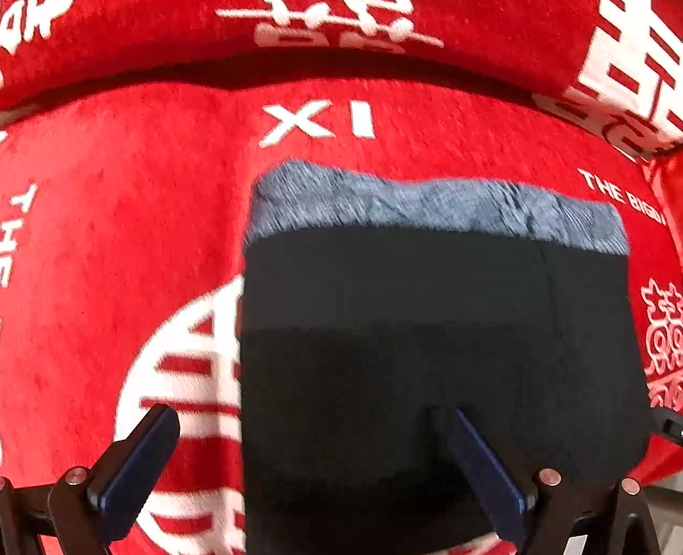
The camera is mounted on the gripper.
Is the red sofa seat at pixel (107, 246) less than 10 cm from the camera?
No.

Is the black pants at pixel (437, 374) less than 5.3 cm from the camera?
No.

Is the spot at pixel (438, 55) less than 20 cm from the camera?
No.

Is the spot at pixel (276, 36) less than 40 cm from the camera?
Yes.

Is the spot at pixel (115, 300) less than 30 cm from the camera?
Yes.

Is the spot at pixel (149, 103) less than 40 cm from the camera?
Yes.

